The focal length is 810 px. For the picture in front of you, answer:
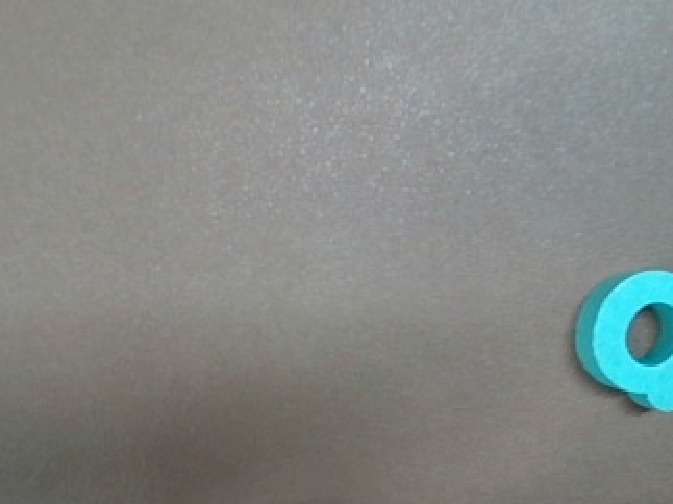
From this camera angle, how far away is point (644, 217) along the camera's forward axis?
162 millimetres

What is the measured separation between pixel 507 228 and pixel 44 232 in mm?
87

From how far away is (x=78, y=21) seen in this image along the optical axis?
0.149 m

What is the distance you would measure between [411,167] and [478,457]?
5.8 cm

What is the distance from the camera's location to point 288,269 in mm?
153

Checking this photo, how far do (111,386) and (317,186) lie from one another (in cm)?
5.4

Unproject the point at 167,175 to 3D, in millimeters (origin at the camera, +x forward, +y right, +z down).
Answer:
(150, -31, -14)

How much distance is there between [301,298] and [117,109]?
4.9 centimetres

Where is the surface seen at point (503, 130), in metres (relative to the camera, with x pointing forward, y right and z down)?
(0.159, 0.031, -0.023)

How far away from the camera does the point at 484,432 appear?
0.515 ft

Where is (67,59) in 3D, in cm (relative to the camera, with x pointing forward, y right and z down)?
(14.9, -4.9, -3.5)

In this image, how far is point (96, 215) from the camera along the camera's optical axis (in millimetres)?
149

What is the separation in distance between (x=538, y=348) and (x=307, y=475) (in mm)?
51

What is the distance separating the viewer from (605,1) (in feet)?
0.531

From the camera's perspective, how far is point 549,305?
0.522 ft

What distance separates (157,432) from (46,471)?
0.022m

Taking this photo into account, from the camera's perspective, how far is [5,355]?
14.6 centimetres

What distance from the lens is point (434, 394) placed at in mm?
156
